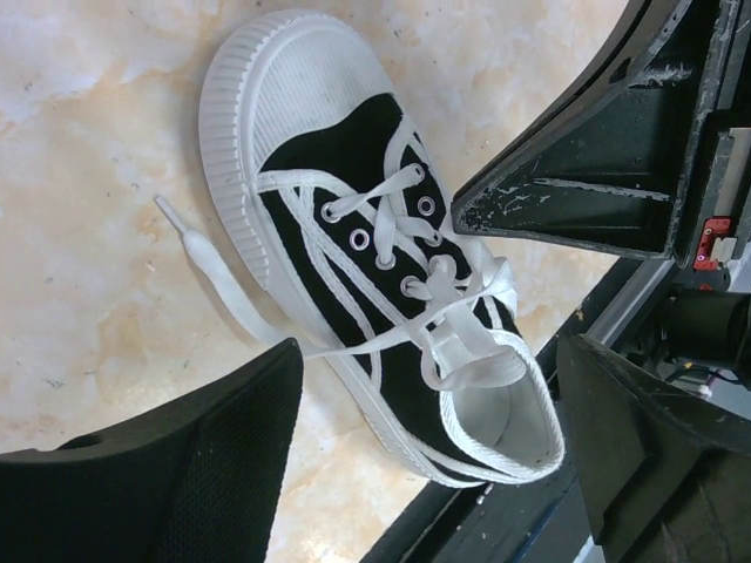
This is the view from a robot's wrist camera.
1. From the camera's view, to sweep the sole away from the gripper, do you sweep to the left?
Yes
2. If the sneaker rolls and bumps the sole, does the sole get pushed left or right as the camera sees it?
Left
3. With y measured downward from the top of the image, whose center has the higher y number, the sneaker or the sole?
The sneaker
